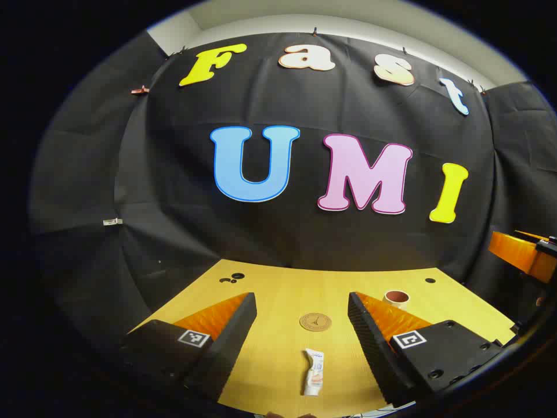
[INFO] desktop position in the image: column 281, row 289
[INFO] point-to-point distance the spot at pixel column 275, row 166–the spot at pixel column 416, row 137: 58 cm
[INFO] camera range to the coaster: 42 cm
